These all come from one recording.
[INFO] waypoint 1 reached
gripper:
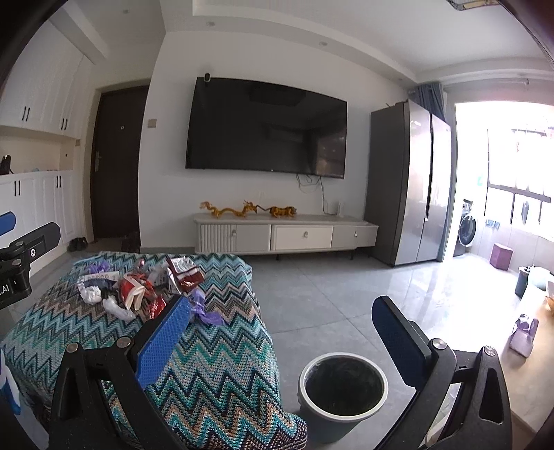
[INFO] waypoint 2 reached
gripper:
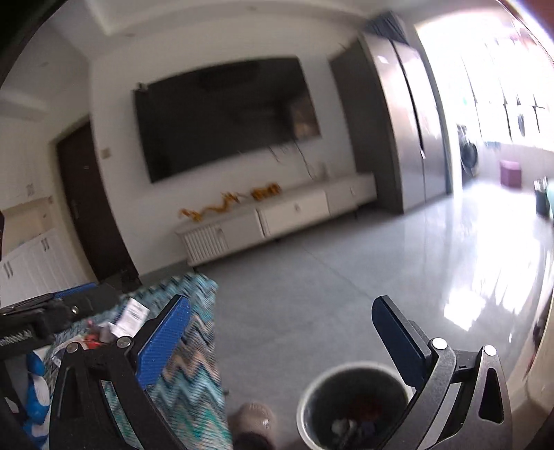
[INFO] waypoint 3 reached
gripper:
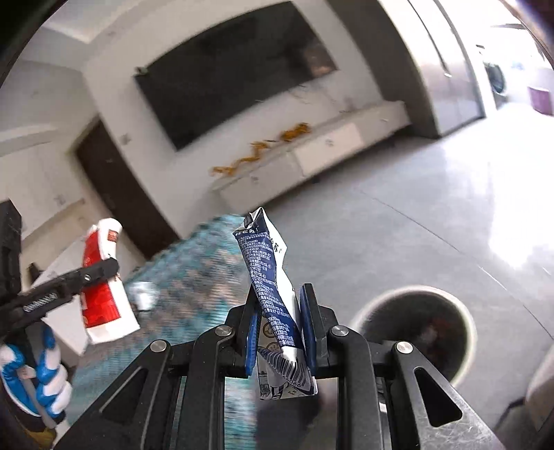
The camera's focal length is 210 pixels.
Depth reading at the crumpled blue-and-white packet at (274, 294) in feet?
0.3
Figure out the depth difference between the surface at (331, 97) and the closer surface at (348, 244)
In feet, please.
2.0
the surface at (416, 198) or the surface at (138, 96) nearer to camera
surface at (416, 198)
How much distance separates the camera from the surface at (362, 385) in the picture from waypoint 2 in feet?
1.3
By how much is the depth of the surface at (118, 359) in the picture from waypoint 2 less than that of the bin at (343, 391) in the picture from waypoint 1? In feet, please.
1.6
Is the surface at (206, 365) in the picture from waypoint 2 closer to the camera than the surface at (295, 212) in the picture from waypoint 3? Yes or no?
Yes
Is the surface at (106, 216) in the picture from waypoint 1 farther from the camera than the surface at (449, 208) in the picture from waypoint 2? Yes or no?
Yes
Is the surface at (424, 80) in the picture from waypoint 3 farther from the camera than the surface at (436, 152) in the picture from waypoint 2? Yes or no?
No
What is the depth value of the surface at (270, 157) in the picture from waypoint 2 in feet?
5.8
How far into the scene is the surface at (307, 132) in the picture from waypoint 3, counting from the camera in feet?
5.0
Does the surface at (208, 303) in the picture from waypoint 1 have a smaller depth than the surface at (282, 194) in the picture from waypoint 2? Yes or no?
Yes
